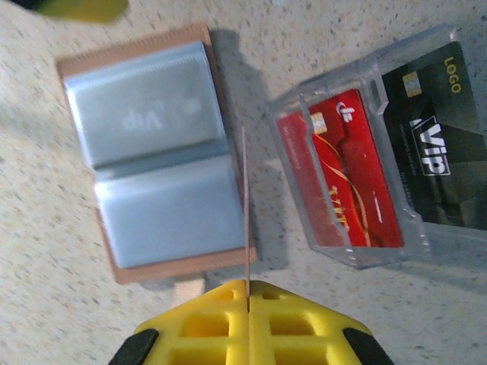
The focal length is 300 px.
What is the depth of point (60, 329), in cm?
22.9
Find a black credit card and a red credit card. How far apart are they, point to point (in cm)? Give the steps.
Black credit card: pixel (437, 137), depth ≈ 14.4 cm
Red credit card: pixel (351, 166), depth ≈ 15.6 cm
Offset in the image plane ≈ 4.0 cm
Depth offset = 15.6 − 14.4 = 1.2 cm
Straight-line distance = √(offset in the image plane² + depth offset²) = √(4.0² + 1.2²) = 4.2 cm
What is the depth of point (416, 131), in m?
0.152
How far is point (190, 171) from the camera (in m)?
0.193
